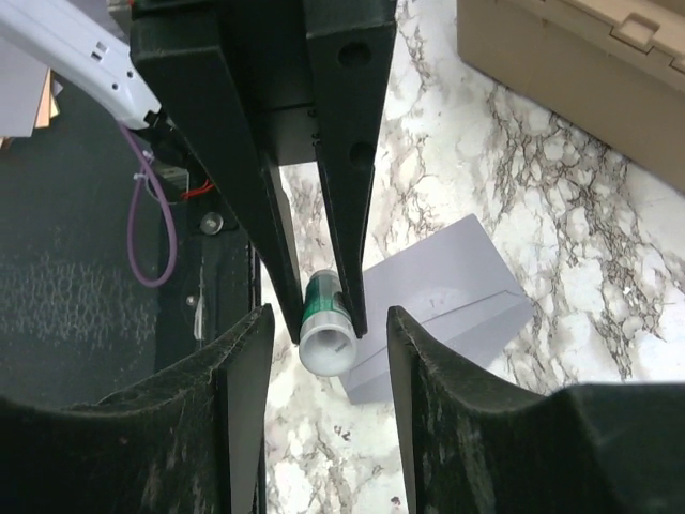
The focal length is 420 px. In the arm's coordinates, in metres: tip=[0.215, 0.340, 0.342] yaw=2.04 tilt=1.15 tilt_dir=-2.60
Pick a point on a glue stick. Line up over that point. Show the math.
Glue stick: pixel (326, 332)
Spot straight below the gripper: (329, 315)
Gap right in the image ≈ 0.001 m
Gap up in the image ≈ -0.007 m
Image right, in the arm's axes = (cos(yaw), sin(yaw)) = (cos(2.04), sin(2.04)) = (-0.452, 0.892)
Image up, in the arm's axes = (-sin(yaw), cos(yaw)) = (-0.892, -0.452)
Move = gap right × image right + gap up × image up = 0.001 × (-0.452, 0.892) + (-0.007) × (-0.892, -0.452) = (0.006, 0.004) m
Goal = tip + move = (0.215, 0.340) + (0.006, 0.004) = (0.221, 0.344) m
Distance to move = √(0.006² + 0.004²) = 0.007 m
Already lined up (within 0.02 m)? 0.007 < 0.02, so yes
